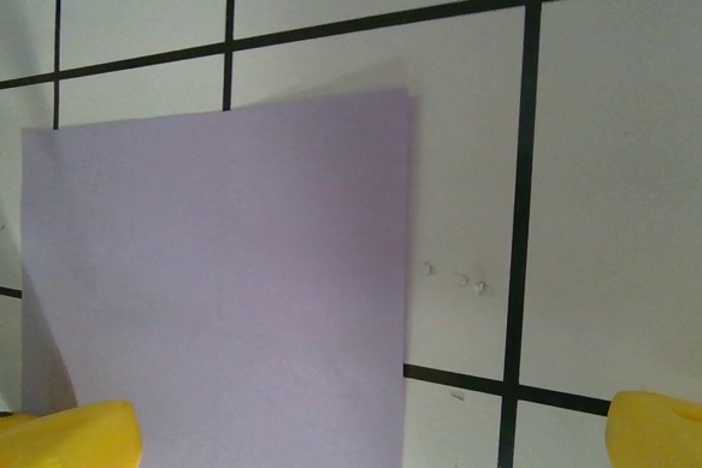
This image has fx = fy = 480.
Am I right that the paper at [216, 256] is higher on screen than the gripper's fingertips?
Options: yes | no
yes
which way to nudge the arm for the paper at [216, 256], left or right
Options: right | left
left
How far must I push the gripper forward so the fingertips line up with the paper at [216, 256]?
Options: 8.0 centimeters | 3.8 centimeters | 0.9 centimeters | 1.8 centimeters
8.0 centimeters
